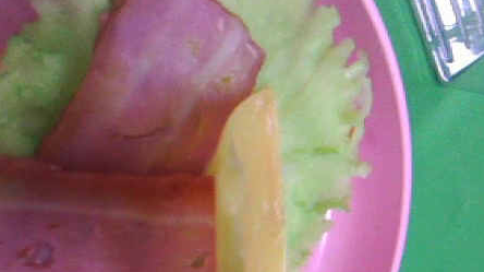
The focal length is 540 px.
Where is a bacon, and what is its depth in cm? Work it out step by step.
Pixel: (178, 60)
Edge pixels: (94, 54), (224, 123)
Size in the image = √((224 - 94)² + (123 - 54)²) = 147 px
Real size ≈ 4.0 cm
Depth = focal length × real size / size in the image = 540 × 4.0 / 147 = 14.7 cm
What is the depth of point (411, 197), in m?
0.23
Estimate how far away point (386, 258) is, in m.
0.19
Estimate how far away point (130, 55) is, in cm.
13.3
